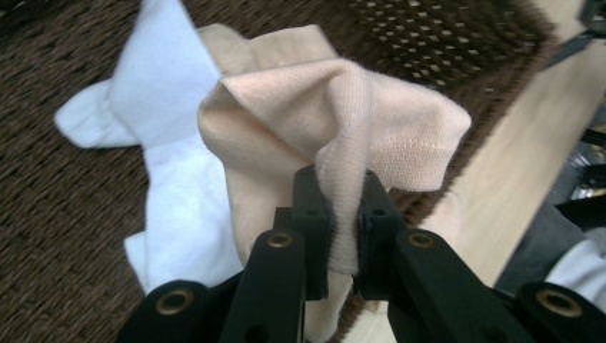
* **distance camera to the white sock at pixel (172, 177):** 206 millimetres.
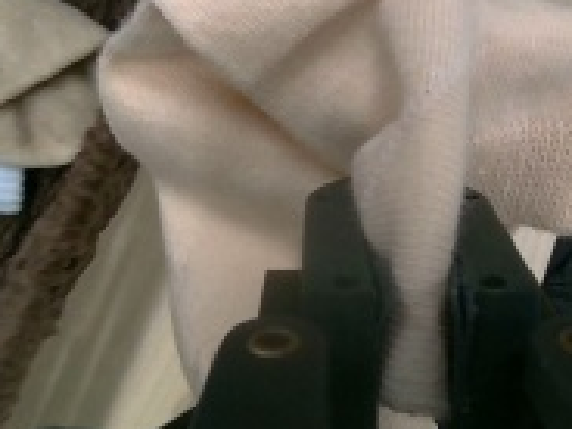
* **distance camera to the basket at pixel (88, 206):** 141 millimetres.
